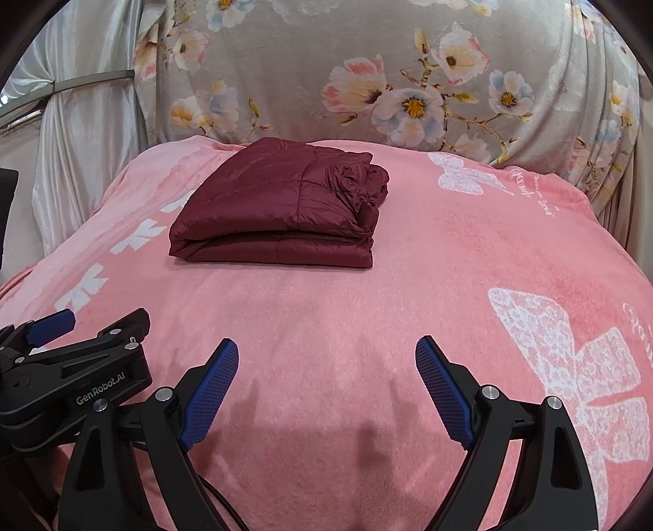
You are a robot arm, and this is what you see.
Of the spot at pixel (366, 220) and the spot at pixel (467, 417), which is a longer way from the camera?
The spot at pixel (366, 220).
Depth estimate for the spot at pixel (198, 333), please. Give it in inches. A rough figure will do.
Approximately 8 inches.
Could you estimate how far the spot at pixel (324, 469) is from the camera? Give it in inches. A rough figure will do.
Approximately 5 inches.
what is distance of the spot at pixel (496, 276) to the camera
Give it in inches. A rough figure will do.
Approximately 10 inches.
